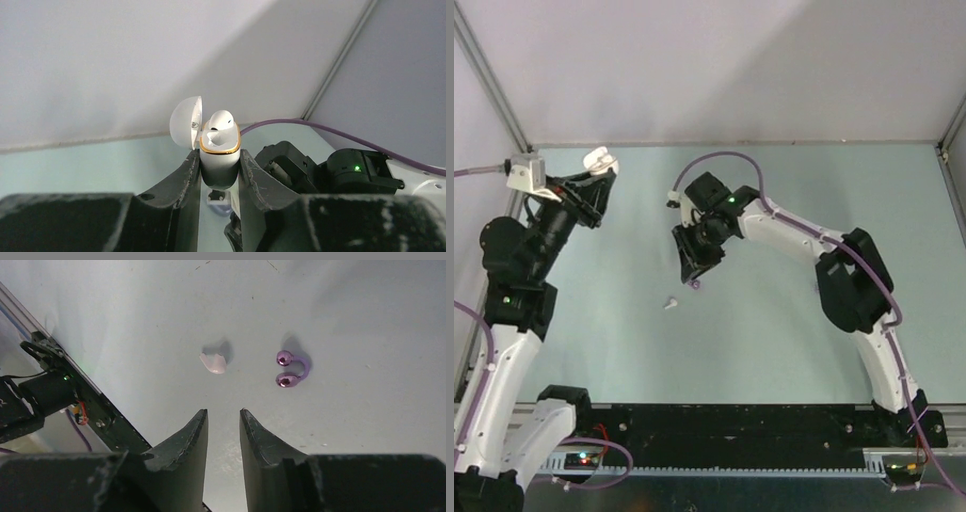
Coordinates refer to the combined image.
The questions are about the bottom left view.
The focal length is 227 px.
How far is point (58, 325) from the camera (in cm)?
33.8
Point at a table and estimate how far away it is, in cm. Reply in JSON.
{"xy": [342, 323], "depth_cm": 15.2}
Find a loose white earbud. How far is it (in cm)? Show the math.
Pixel: (214, 365)
Edge pixels: (203, 363), (226, 364)
Size in pixels = √((226 - 203)² + (364 - 363)²) = 23 px
True size ≈ 2.3 cm
Depth = focal length × true size / size in pixels = 227 × 2.3 / 23 = 22.7 cm
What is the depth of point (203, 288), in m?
0.191
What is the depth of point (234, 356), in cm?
20.6
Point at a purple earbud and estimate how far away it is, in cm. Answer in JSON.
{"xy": [284, 358], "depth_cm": 17.6}
